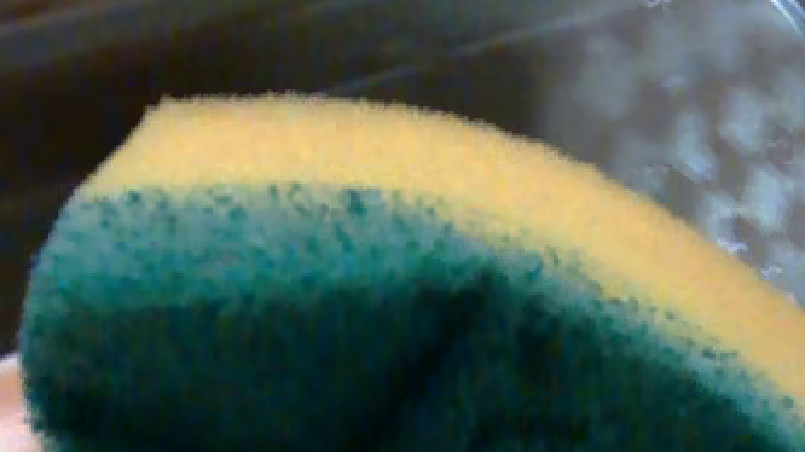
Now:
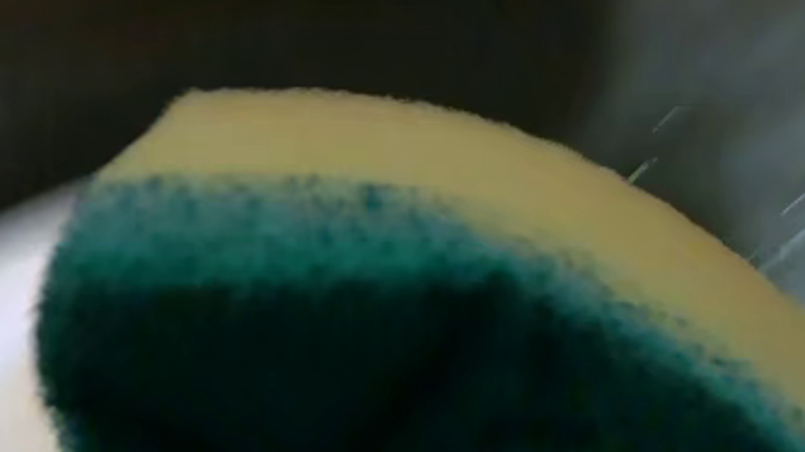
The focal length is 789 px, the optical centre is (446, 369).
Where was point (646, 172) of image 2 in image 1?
hidden
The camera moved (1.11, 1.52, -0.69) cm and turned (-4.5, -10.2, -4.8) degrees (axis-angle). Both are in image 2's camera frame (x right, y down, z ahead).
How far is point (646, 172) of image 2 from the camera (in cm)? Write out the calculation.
Same point in image 1: hidden, so can't triangulate
Depth ≈ 14.2 cm
